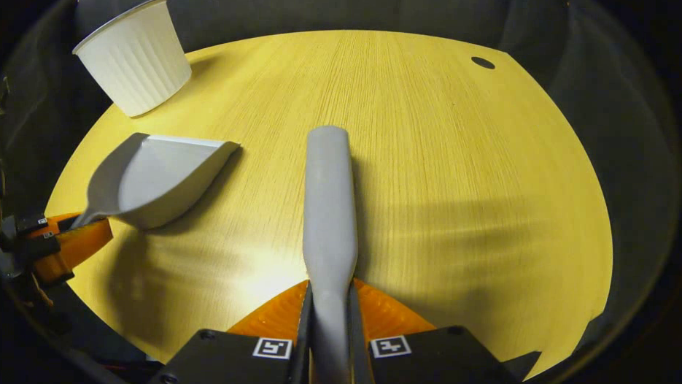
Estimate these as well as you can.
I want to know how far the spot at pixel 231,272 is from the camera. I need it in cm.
It's roughly 15.7 cm from the lens.
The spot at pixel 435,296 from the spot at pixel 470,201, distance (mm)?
Straight line: 95 mm.
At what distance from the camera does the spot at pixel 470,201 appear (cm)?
18.1 cm or so.
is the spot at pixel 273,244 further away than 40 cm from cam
no
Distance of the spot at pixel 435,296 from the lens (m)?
The spot at pixel 435,296 sits about 0.144 m away.
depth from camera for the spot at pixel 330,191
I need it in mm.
Maybe 138 mm.
